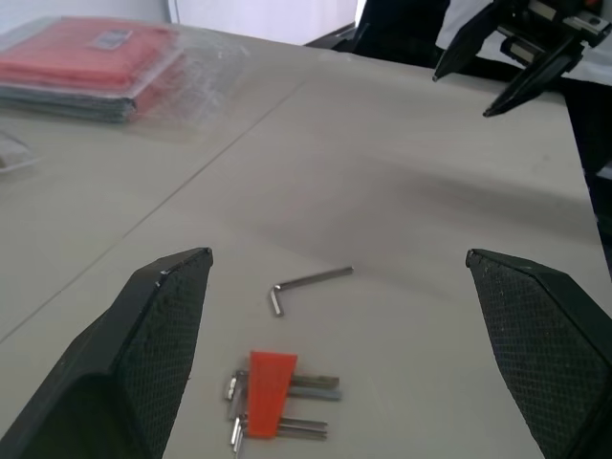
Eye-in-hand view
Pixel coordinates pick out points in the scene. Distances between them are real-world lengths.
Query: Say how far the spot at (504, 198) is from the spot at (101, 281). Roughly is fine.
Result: 374 millimeters.
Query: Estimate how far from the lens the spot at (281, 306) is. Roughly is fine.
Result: 266 millimeters.
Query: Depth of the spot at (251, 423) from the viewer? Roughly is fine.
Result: 206 millimeters.
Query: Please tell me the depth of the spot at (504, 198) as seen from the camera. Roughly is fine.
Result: 383 millimeters.
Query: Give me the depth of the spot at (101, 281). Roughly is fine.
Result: 276 millimeters.
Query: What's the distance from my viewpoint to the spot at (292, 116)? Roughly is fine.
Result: 494 millimeters.
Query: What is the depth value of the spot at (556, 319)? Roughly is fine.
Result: 67 millimeters.
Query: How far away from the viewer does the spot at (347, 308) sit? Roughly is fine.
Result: 268 millimeters.
